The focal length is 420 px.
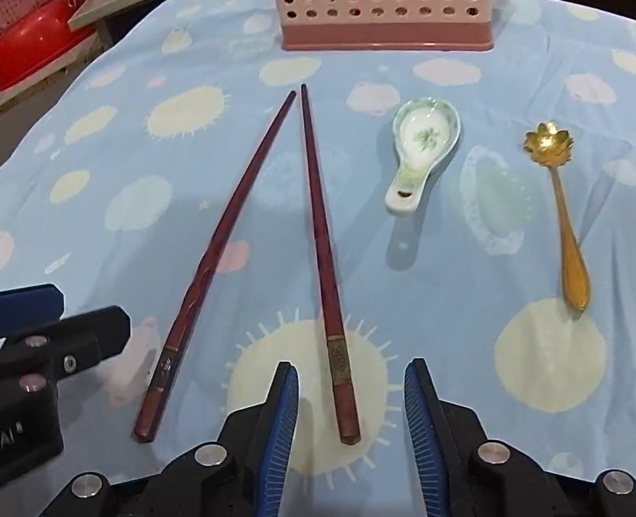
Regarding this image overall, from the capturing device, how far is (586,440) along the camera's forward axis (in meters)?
0.116

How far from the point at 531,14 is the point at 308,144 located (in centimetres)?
27.8

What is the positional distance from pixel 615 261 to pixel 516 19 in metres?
0.285

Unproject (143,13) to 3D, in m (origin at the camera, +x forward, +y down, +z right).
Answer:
(0.508, -0.361, -0.265)

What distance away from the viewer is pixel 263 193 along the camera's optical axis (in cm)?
22.1

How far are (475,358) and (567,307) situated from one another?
4.6 centimetres

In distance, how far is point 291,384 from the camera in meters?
0.114

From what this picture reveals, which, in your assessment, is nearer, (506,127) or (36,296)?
(36,296)

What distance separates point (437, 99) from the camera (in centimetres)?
22.9

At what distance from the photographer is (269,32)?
0.376 metres

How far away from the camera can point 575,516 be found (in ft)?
0.188

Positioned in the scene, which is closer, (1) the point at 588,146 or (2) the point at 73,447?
(2) the point at 73,447

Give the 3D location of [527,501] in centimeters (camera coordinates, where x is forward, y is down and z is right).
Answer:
(5.9, 4.3, 3.6)

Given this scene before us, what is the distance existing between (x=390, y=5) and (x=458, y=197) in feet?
0.638

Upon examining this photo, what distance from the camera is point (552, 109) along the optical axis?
232mm

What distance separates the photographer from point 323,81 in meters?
0.289

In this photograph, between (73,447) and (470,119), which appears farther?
(470,119)
